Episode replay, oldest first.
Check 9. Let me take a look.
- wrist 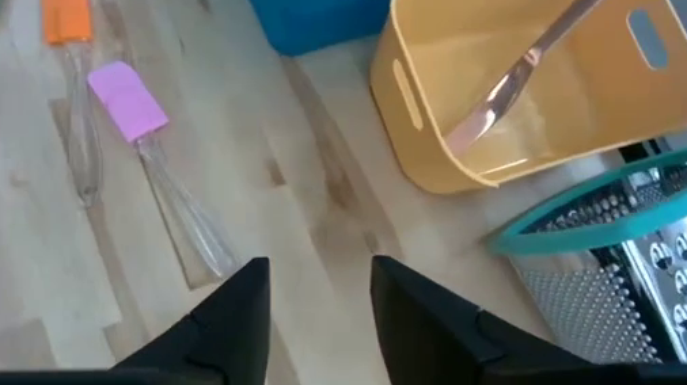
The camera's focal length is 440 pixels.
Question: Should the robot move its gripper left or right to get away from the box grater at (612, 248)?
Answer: left

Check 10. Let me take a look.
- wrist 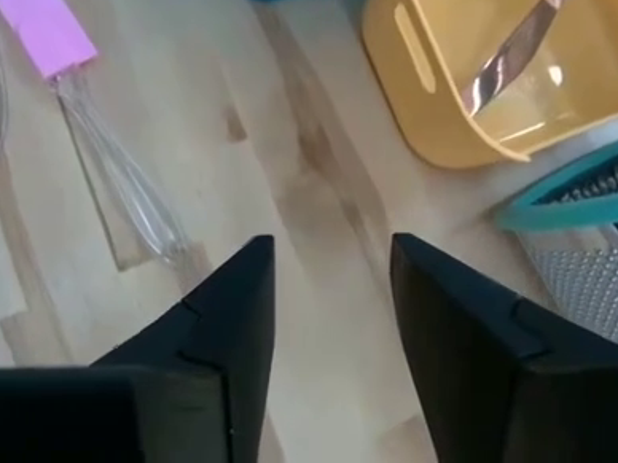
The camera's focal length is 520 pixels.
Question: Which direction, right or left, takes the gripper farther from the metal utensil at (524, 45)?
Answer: left

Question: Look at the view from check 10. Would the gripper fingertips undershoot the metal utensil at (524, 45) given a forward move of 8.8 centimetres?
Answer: yes

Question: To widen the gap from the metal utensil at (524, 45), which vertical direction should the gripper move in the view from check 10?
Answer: down

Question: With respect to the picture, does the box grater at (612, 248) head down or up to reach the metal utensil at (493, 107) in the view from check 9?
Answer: up

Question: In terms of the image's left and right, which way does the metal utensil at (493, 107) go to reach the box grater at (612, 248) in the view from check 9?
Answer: right

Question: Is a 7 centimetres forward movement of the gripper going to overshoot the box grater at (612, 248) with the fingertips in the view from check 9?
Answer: no

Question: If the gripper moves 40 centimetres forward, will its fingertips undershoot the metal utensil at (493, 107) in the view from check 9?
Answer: no

